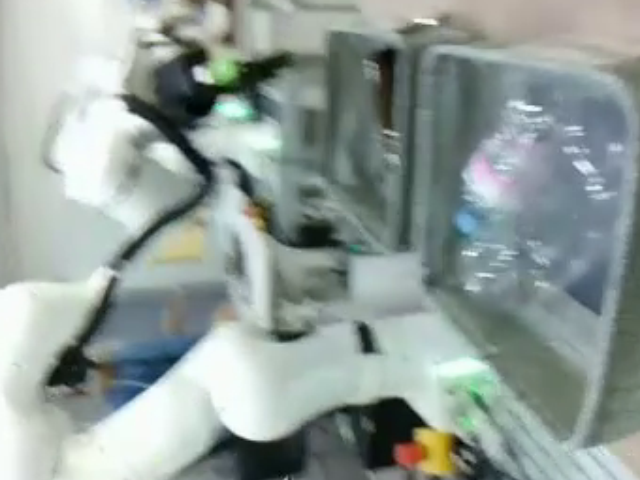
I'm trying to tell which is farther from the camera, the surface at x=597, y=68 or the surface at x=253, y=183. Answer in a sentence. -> Comparing the surface at x=253, y=183 and the surface at x=597, y=68, the more distant object is the surface at x=253, y=183.
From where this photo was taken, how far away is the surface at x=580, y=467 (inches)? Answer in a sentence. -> The picture puts the surface at x=580, y=467 at a depth of 28.3in.
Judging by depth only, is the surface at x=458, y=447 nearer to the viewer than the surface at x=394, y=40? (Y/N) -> N.
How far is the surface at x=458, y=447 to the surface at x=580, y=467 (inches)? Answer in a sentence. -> Measured in 3D, the distance from the surface at x=458, y=447 to the surface at x=580, y=467 is 12.0in.
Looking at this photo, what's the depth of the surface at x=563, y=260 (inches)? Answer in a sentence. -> From where the picture was taken, the surface at x=563, y=260 is about 19.3in away.
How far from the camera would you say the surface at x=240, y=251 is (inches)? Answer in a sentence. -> The depth of the surface at x=240, y=251 is 101.2in.
